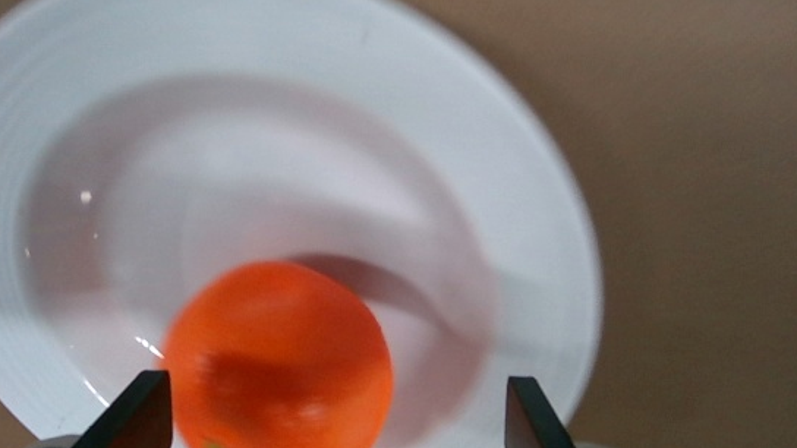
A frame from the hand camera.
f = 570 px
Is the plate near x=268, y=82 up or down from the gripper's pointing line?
up
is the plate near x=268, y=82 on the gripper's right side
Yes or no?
no
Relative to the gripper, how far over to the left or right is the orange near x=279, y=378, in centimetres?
left by 1.6
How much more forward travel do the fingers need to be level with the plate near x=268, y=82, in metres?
0.008
